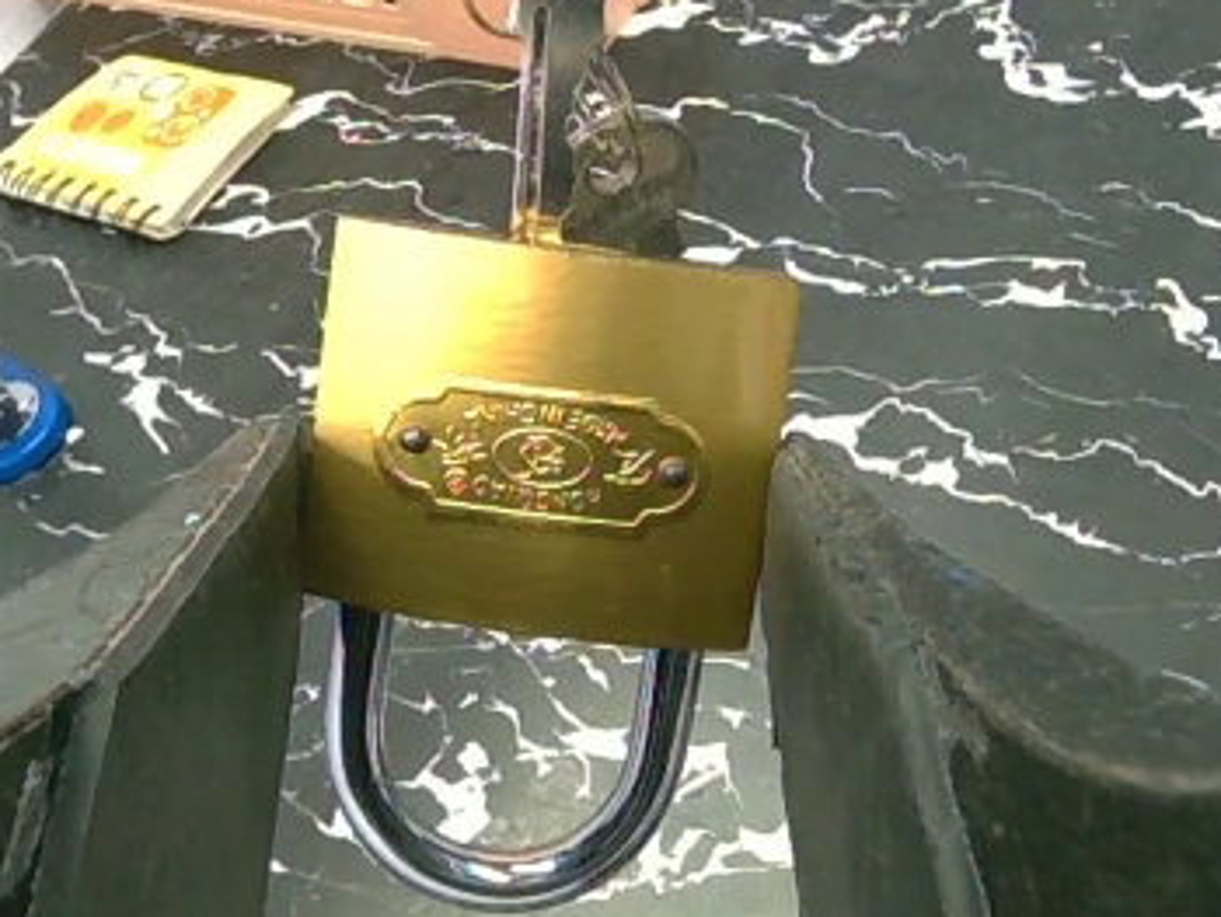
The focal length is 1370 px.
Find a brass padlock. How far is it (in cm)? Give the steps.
Location: (549, 423)
Edges: (317, 410), (770, 469)
Size in pixels = √((770 - 317)² + (469 - 410)²) = 457 px
True size ≈ 4.5 cm
Depth = focal length × true size / size in pixels = 1370 × 4.5 / 457 = 13.5 cm
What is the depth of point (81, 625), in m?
0.093
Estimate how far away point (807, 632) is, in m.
0.118
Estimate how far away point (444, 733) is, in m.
0.337
